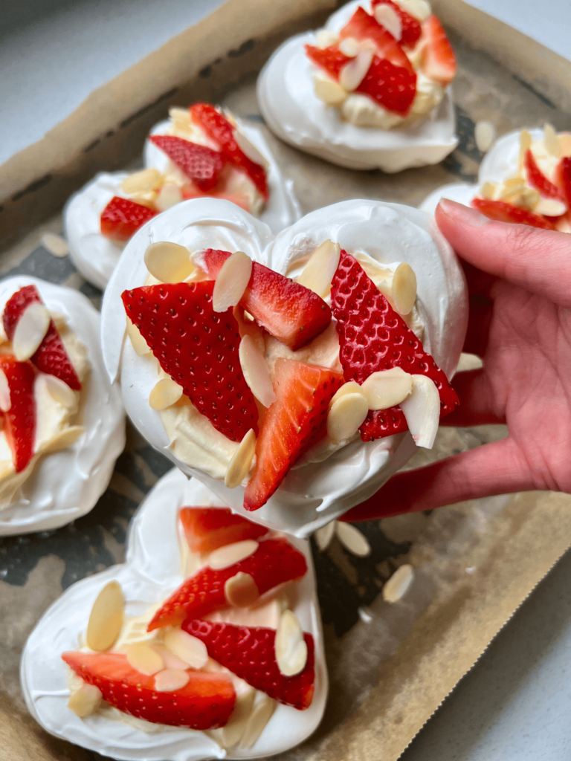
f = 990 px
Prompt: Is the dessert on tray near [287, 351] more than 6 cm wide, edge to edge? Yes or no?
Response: Yes

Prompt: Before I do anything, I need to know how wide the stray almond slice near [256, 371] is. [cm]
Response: ~0.7 cm

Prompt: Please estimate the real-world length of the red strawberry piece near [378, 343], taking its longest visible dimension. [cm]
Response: ~4.8 cm

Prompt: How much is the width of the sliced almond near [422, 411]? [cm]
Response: ~0.9 cm

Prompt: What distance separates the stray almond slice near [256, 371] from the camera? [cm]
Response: ~25.1 cm

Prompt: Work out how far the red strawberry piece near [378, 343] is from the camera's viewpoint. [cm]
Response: ~25.1 cm

